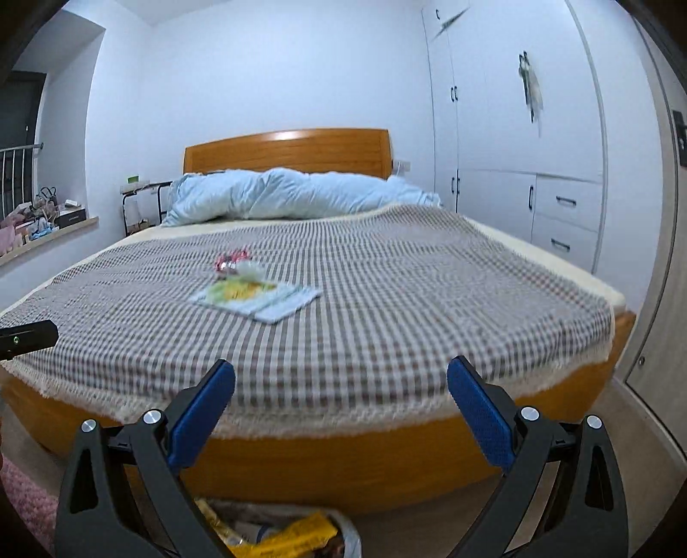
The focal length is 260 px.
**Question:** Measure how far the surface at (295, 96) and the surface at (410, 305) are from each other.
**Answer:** The surface at (295, 96) and the surface at (410, 305) are 2.176 metres apart.

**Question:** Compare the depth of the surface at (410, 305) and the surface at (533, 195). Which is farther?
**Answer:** Checking the surface at (410, 305) against the surface at (533, 195), the farther from the camera turns out to be the surface at (533, 195).

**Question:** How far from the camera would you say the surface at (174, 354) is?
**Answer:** By my estimate, the surface at (174, 354) is 0.227 metres from the camera.

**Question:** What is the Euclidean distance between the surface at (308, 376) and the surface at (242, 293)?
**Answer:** The surface at (242, 293) lies at a distance from the surface at (308, 376) of about 0.192 metres.

